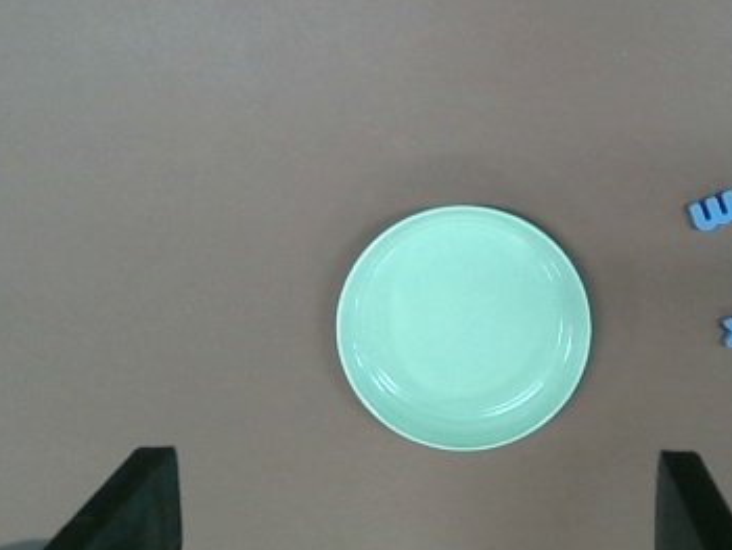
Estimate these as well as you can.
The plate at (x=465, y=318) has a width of 7.9 inches.
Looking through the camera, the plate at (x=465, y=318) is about 25.9 inches away.
